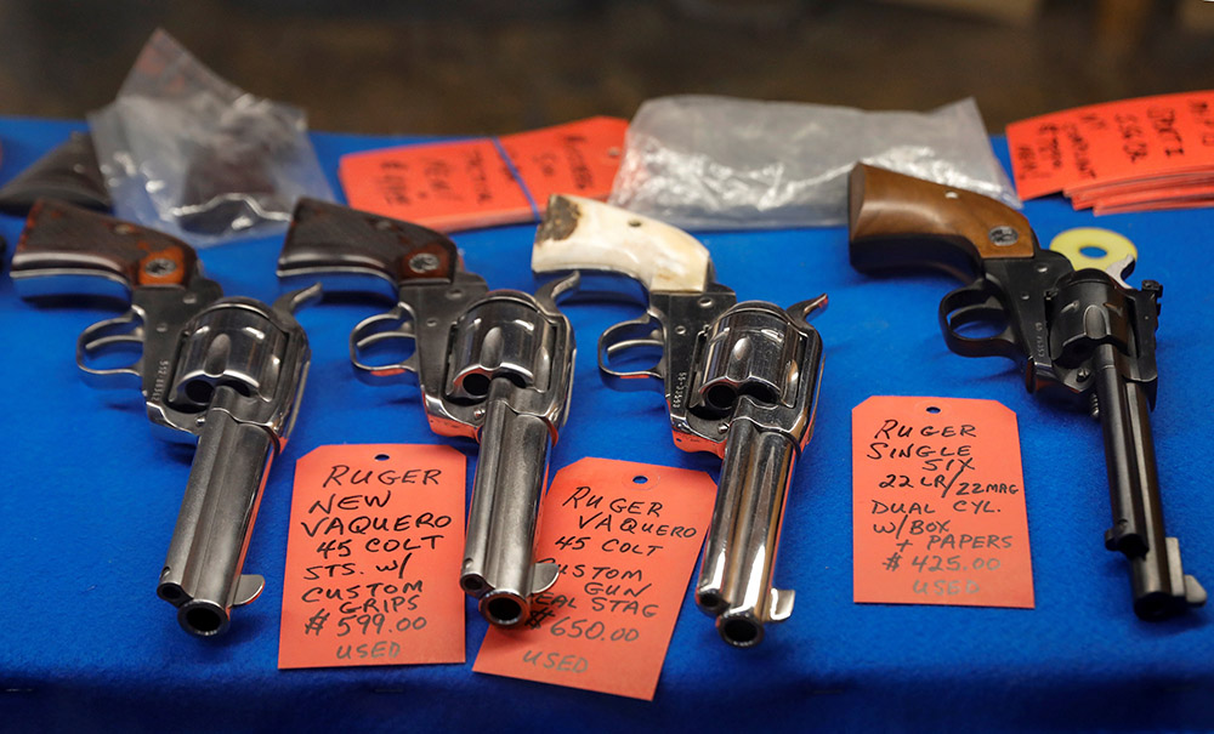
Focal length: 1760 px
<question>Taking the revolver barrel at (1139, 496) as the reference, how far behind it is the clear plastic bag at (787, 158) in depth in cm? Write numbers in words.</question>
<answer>twenty-two centimetres</answer>
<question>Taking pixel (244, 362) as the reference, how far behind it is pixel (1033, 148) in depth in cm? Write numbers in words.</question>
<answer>fifteen centimetres</answer>
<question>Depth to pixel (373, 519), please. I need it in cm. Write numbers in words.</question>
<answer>sixty-nine centimetres</answer>
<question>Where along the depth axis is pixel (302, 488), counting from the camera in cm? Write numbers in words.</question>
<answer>seventy-one centimetres</answer>
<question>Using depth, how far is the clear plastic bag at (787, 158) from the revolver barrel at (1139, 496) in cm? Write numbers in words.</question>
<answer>twenty-eight centimetres</answer>
